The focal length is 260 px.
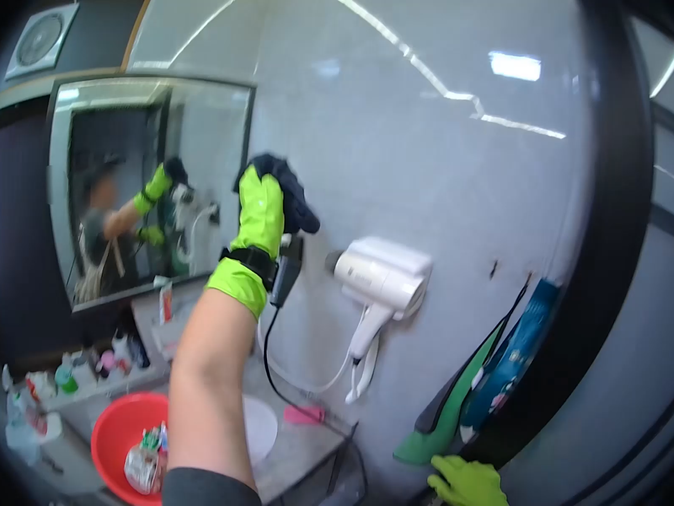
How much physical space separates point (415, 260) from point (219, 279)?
0.938 ft

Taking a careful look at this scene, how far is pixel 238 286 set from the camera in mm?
287

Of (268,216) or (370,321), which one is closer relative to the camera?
(268,216)

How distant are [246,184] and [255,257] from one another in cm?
12.1

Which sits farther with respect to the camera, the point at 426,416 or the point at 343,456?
the point at 343,456

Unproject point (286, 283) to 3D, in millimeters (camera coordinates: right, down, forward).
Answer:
(-69, 42, 347)

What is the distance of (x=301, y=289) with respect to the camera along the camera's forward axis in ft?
2.103

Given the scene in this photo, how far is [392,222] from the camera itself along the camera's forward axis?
1.503 ft

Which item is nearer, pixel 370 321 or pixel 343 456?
pixel 370 321

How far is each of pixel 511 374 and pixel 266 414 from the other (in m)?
0.709

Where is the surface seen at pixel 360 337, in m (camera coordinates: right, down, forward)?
(0.043, 0.154, 0.455)

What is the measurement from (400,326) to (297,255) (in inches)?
11.78

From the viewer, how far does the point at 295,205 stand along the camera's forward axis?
0.377 m

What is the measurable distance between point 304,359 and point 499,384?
49.1 centimetres

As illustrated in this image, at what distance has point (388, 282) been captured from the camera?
1.300 feet

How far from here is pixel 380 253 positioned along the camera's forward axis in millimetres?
425

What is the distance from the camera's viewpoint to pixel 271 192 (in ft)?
1.186

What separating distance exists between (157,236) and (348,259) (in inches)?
46.07

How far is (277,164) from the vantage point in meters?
0.406

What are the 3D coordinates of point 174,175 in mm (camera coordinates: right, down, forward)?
(-663, -312, 872)

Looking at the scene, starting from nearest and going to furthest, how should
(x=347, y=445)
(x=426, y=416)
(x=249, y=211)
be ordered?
(x=249, y=211)
(x=426, y=416)
(x=347, y=445)

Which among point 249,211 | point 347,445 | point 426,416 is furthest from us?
point 347,445

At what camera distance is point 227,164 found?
2.589 ft
